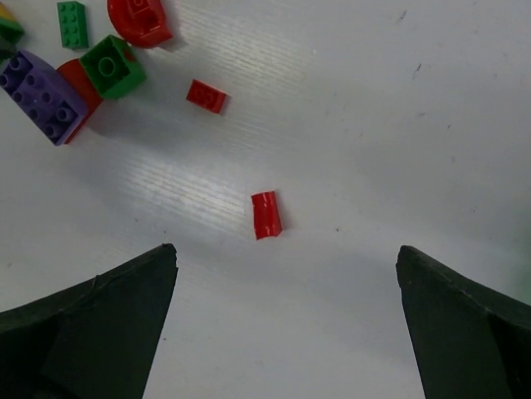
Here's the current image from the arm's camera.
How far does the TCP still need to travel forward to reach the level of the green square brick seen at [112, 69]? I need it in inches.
around 6.9 inches
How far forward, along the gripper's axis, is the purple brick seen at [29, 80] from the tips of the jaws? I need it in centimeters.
around 15.3 centimeters
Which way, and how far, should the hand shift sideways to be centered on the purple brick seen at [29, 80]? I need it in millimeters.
182 millimeters left
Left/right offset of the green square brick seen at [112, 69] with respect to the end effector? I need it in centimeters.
13.3 centimeters left
